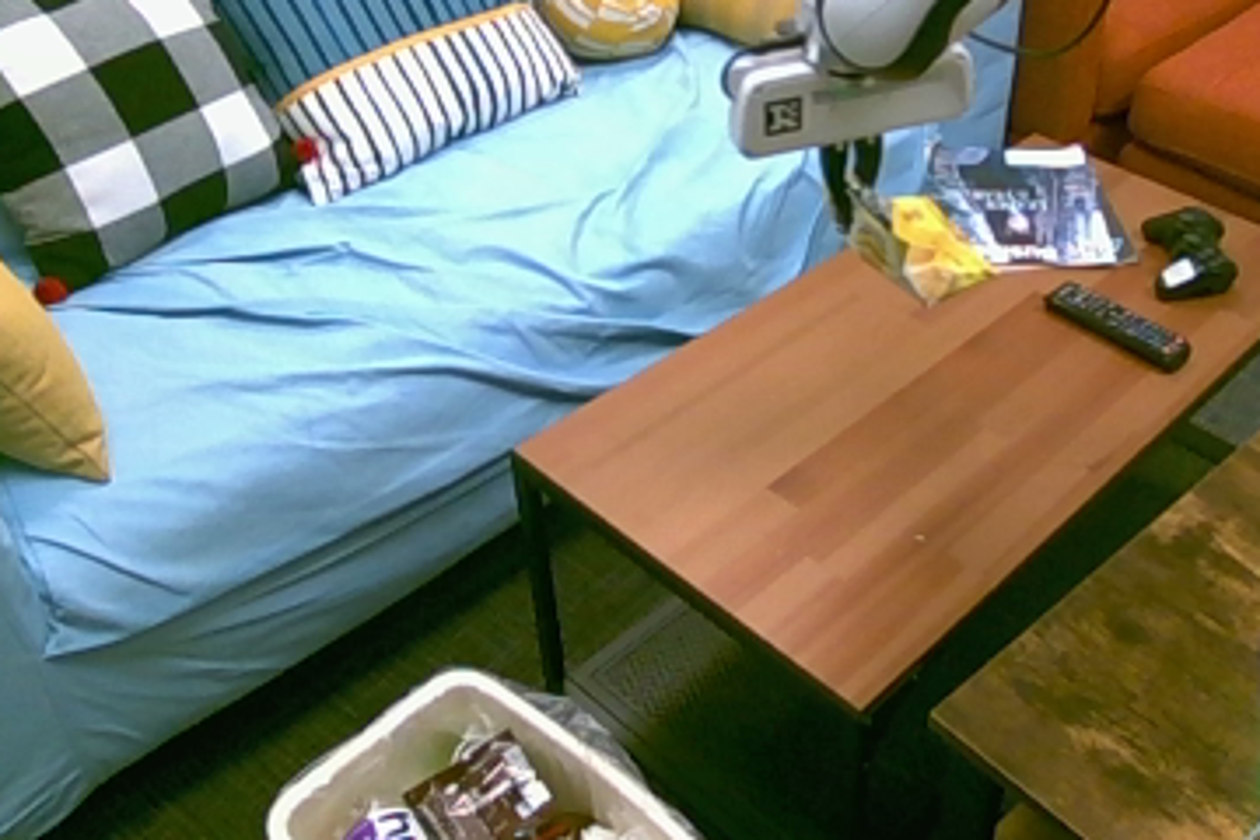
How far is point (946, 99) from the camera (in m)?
1.130
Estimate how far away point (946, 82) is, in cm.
111.9
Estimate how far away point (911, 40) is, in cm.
89.3
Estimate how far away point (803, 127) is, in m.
1.099
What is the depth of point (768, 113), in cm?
108.0
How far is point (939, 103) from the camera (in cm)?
113.0
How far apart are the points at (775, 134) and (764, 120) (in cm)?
1.7
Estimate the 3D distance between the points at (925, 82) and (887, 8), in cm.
23.2
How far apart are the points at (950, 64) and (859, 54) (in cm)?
21.3
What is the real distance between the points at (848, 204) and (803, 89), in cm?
13.2
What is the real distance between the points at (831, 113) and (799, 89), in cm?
3.8
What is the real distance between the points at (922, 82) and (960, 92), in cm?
3.7
